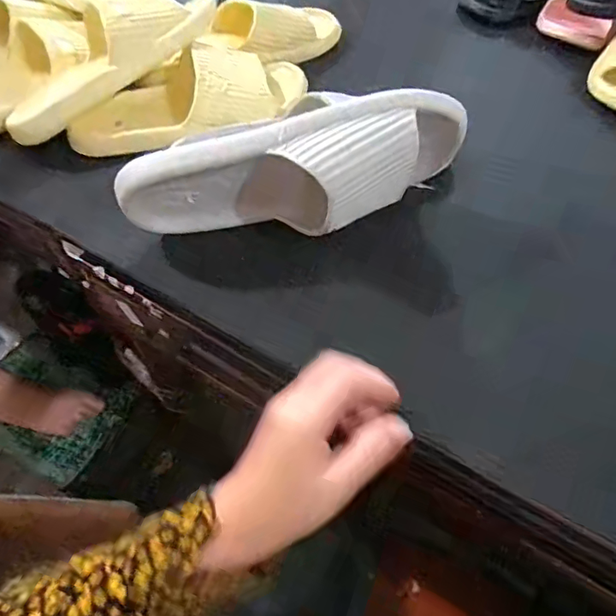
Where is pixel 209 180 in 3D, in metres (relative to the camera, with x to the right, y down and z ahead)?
(-0.079, -0.102, 0.403)

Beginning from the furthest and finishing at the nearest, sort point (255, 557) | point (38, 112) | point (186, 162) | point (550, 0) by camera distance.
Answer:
1. point (550, 0)
2. point (38, 112)
3. point (186, 162)
4. point (255, 557)

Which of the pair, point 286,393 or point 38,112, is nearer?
point 286,393

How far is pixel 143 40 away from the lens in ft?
1.65

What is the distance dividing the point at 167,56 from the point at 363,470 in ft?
1.51

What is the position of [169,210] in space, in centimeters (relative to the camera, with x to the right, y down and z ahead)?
(-11.3, -7.9, 41.2)

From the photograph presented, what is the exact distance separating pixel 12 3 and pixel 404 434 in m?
0.68

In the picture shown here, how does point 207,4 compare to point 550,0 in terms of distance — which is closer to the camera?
point 207,4

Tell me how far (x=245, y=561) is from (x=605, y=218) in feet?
1.68

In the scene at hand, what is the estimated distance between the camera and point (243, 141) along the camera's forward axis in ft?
1.21

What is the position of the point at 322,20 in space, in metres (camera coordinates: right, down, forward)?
(0.018, -0.359, 0.628)

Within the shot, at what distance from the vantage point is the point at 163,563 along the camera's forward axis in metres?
0.27

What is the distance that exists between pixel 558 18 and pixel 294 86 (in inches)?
14.69

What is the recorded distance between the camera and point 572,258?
566mm

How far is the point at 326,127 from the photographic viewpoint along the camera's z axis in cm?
36.5

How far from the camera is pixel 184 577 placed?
10.74 inches

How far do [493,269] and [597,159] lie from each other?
0.16 meters

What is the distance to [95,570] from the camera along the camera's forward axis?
287 millimetres

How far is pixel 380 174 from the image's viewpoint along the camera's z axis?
378 mm

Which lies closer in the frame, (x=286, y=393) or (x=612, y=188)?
(x=286, y=393)

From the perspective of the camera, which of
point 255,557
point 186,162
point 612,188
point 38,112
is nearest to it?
point 255,557

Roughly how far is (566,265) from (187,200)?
423 millimetres

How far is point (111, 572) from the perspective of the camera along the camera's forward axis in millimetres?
283
